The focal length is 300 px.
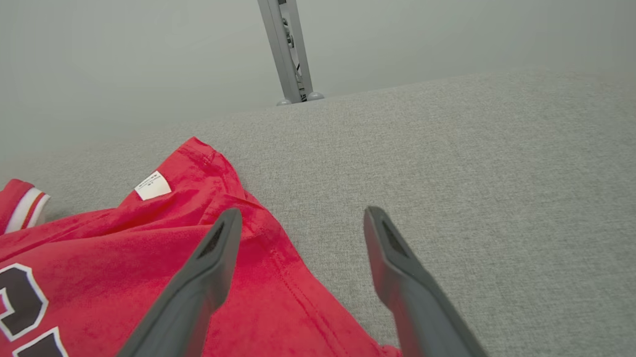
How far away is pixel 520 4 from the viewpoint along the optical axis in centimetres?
55.7

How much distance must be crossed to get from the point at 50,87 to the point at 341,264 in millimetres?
795

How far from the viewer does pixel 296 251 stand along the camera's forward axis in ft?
0.630

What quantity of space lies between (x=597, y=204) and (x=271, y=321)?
0.213 metres

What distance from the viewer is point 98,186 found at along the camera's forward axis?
304 mm

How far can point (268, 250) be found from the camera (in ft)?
0.606

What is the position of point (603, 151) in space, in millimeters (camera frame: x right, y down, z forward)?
(211, -20, 232)

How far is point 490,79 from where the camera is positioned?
35.9 cm

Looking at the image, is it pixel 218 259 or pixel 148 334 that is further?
pixel 218 259

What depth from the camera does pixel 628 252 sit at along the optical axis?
0.556 ft

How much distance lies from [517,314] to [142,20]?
699mm

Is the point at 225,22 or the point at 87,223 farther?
the point at 225,22

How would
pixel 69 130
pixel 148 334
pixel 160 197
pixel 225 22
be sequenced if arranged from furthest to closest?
pixel 69 130
pixel 225 22
pixel 160 197
pixel 148 334

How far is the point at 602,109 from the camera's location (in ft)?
0.897

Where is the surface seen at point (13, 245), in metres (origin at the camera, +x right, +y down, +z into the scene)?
(-0.215, 0.047, 0.194)

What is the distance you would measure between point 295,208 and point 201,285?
0.160 m

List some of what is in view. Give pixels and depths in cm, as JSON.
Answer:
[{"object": "red cloth", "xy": [89, 264], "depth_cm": 16.2}]

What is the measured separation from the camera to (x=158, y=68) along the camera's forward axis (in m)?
0.620
